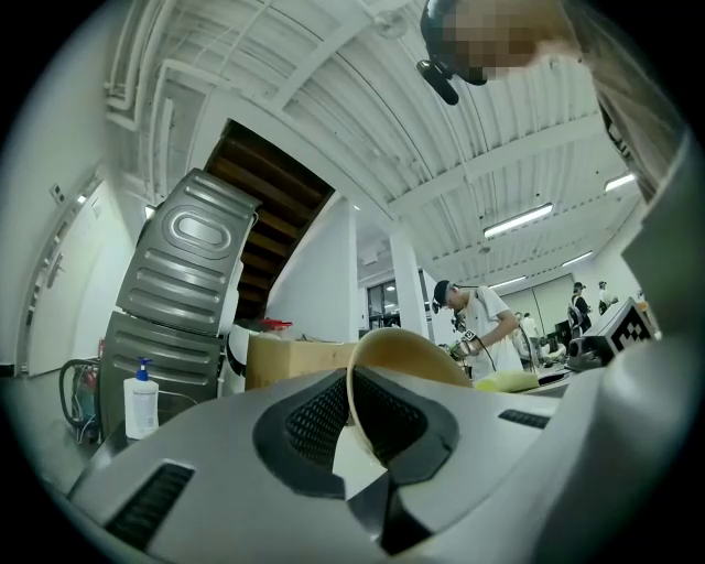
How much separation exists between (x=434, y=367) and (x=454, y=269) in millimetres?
4235

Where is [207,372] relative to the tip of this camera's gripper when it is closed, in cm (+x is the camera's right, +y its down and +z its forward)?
(-60.7, 32.5, 39.7)

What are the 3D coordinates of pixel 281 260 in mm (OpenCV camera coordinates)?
(-887, -263, 1973)

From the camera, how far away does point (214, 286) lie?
2.064 feet

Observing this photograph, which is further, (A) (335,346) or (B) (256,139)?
(B) (256,139)

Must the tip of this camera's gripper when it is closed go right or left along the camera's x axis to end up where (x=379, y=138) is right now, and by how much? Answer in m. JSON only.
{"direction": "right", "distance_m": 0.244}

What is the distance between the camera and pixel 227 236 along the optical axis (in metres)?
0.72

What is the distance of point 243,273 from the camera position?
186.9 centimetres

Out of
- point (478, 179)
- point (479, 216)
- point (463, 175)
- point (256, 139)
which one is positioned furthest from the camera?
point (479, 216)

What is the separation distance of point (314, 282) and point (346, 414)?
158.0 cm

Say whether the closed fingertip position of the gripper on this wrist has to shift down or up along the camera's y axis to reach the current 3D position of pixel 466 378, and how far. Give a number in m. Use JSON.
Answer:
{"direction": "down", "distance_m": 0.034}

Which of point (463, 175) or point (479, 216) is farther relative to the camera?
point (479, 216)

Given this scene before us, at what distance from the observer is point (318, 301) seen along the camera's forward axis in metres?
1.49

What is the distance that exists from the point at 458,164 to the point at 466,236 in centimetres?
153.0

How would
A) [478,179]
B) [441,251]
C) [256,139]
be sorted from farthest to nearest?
[441,251] → [478,179] → [256,139]

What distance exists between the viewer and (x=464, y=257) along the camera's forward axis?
3.01 metres

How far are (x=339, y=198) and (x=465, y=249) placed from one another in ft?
8.71

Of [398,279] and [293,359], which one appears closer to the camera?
[293,359]

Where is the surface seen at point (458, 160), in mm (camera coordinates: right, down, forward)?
(1145, -1314, 1382)

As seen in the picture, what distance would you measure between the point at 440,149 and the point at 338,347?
2.00m

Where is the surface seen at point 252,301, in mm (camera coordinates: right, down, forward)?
(-1377, 272, 2091)

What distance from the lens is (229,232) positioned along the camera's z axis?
0.74 metres

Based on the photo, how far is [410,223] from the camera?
93.52 inches

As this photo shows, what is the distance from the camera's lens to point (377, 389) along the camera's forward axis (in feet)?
0.27

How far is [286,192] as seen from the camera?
1.58 meters

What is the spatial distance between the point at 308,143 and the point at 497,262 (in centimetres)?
460.3

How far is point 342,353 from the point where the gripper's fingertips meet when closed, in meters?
0.74
